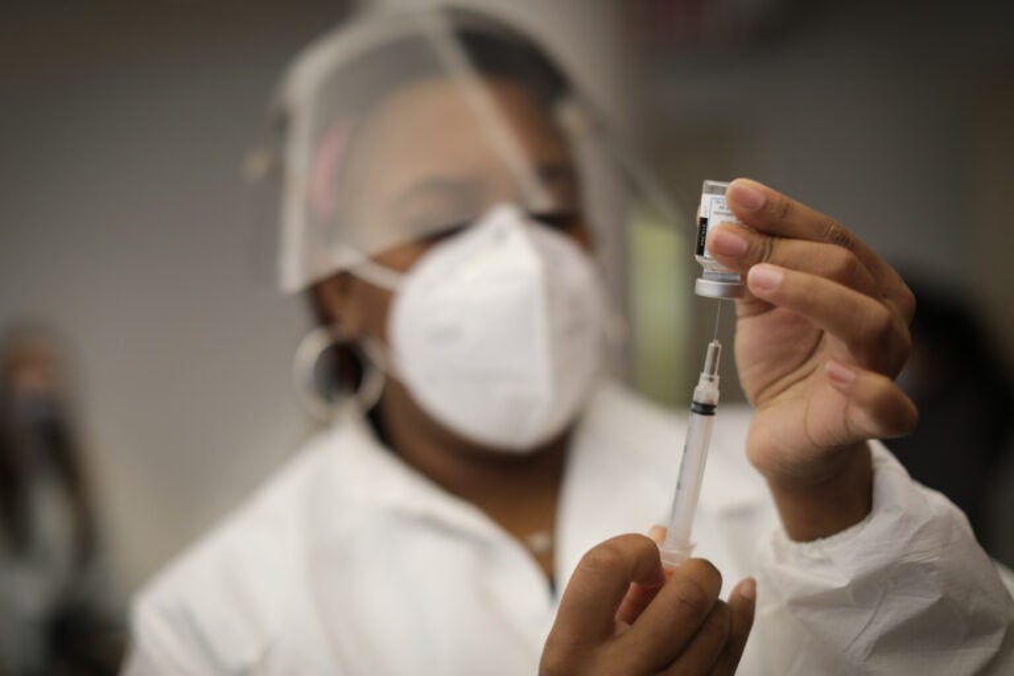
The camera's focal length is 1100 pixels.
Q1. open gripper how much for the hoop earring at [309, 376]?
A1. approximately 5.6 centimeters

Q2. Verify: width of the white n95 mask at [499, 330] > 6 centimeters? Yes or no?
A2. yes

Q3. Edge to edge, how wide is the vaccine vial at [712, 267]?
A3. approximately 1.9 centimeters

Q4. How much does the vaccine vial at [712, 267] measure along its longest side?
A4. approximately 4.2 centimeters

